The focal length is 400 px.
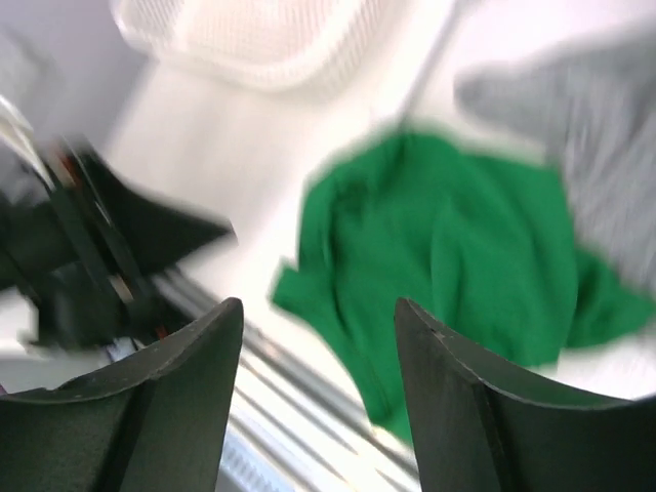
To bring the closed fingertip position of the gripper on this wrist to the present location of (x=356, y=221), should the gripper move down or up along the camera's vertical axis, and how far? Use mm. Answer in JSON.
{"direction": "up", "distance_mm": 46}

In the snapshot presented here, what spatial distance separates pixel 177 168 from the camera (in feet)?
1.78

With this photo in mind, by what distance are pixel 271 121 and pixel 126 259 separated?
293 mm

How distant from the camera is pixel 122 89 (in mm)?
614

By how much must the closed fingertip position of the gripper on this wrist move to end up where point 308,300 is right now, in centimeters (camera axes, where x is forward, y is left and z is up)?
(26.4, 1.7, -3.2)

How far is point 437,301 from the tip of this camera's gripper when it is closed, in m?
0.21

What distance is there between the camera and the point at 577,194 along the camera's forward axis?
0.31m

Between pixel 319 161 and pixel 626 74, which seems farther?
pixel 319 161

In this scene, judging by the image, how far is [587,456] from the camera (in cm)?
4.7

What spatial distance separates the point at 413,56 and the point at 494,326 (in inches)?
10.95

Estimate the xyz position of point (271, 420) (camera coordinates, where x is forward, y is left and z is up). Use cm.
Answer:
(43.8, 6.2, -18.8)

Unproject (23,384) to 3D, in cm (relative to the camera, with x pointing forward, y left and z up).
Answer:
(60.7, 46.6, -20.7)

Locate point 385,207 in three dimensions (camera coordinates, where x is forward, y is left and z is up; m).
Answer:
(0.368, -0.053, 0.038)

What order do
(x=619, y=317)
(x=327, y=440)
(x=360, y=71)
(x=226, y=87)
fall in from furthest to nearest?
(x=226, y=87), (x=360, y=71), (x=327, y=440), (x=619, y=317)

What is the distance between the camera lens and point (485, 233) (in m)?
0.31

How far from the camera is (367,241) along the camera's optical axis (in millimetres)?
376

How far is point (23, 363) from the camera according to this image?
0.61m

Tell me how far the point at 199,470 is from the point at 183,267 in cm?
44.7

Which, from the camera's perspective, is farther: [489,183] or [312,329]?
[312,329]

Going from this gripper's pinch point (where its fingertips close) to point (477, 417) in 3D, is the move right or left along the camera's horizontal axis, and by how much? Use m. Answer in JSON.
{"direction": "right", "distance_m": 0.031}

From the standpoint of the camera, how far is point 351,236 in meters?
0.39

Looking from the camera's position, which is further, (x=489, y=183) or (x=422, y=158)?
(x=422, y=158)

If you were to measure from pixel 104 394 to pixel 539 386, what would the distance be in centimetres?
7.3

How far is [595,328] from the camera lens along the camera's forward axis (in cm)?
31.7

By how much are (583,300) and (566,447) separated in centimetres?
30.7

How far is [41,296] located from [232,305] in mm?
358

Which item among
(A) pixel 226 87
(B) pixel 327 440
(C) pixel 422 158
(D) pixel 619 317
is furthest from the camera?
(A) pixel 226 87
